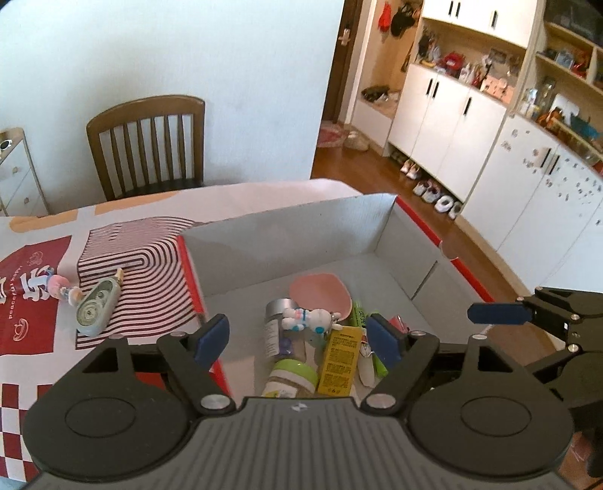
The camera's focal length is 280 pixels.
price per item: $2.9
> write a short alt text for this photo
a robot gripper hovering over an open box of small items on a table in a home.
> Tell me which of the cardboard box seen at 286,238 and the wooden chair seen at 151,143 sits nearer to the lens. Use a full sentence.
Of the wooden chair seen at 151,143 and the cardboard box seen at 286,238, the one nearer the lens is the cardboard box.
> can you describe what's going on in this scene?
a dark robot gripper is positioned over an open box on a table, with various small items inside the box. the table has a patterned cloth with a few small things on it. behind it there's a wooden chair against a pale wall, and white cabinets with shoes underneath on the right.
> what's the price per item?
the price is $2.9 per item.
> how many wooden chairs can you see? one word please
one
